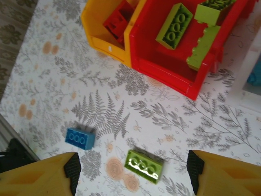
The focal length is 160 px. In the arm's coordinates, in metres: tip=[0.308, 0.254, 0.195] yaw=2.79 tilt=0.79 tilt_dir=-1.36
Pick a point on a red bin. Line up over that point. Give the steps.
Red bin: pixel (163, 78)
Spot straight below the gripper: (187, 140)
Offset right in the picture ~ -0.021 m
Offset up in the picture ~ 0.094 m
Picture right, in the arm's axes = (cos(yaw), sin(yaw)) = (cos(2.79), sin(2.79)) = (-0.939, 0.344)
Picture up, in the arm's axes = (-sin(yaw), cos(yaw)) = (-0.344, -0.939)
Move = offset right * picture right + offset up * picture up = -0.021 * (-0.939, 0.344) + 0.094 * (-0.344, -0.939) = (-0.013, -0.095) m
New position = tip + move = (0.308, 0.254) + (-0.013, -0.095) = (0.295, 0.159) m
Length of the move = sqrt((-0.013)**2 + (-0.095)**2) = 0.096 m
Lined up already (within 0.02 m)? 0.096 >= 0.02, so no
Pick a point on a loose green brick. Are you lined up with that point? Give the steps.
Loose green brick: pixel (144, 165)
Spot straight below the gripper: (187, 140)
Offset right in the picture ~ -0.070 m
Offset up in the picture ~ -0.041 m
Picture right, in the arm's axes = (cos(yaw), sin(yaw)) = (cos(2.79), sin(2.79)) = (-0.939, 0.344)
Picture up, in the arm's axes = (-sin(yaw), cos(yaw)) = (-0.344, -0.939)
Move = offset right * picture right + offset up * picture up = -0.070 * (-0.939, 0.344) + (-0.041) * (-0.344, -0.939) = (0.080, 0.014) m
New position = tip + move = (0.308, 0.254) + (0.080, 0.014) = (0.388, 0.268) m
Length of the move = sqrt(0.080**2 + 0.014**2) = 0.081 m
Lined up (within 0.02 m)? 0.081 >= 0.02, so no
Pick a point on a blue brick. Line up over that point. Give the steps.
Blue brick: pixel (80, 138)
Spot straight below the gripper: (187, 140)
Offset right in the picture ~ -0.206 m
Offset up in the picture ~ 0.003 m
Picture right, in the arm's axes = (cos(yaw), sin(yaw)) = (cos(2.79), sin(2.79)) = (-0.939, 0.344)
Picture up, in the arm's axes = (-sin(yaw), cos(yaw)) = (-0.344, -0.939)
Move = offset right * picture right + offset up * picture up = -0.206 * (-0.939, 0.344) + 0.003 * (-0.344, -0.939) = (0.192, -0.074) m
New position = tip + move = (0.308, 0.254) + (0.192, -0.074) = (0.500, 0.180) m
Length of the move = sqrt(0.192**2 + (-0.074)**2) = 0.206 m
Lined up already (within 0.02 m)? 0.206 >= 0.02, so no
